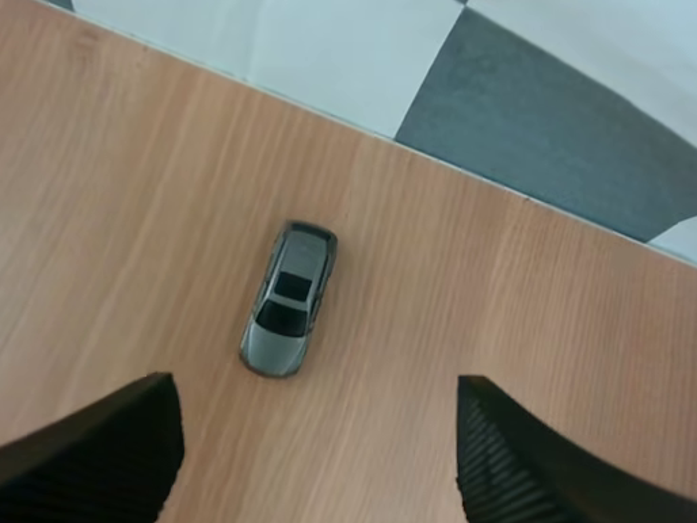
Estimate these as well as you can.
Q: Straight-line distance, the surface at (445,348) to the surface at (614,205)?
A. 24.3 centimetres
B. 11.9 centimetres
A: B
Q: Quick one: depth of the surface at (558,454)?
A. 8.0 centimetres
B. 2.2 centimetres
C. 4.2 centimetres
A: A
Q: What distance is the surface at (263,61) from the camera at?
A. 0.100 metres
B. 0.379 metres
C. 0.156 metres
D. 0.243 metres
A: D
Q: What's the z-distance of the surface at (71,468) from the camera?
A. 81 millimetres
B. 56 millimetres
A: A
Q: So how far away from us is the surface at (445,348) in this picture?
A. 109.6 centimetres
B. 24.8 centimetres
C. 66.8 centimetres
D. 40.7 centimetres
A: B
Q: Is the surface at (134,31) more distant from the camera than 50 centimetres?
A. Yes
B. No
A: B
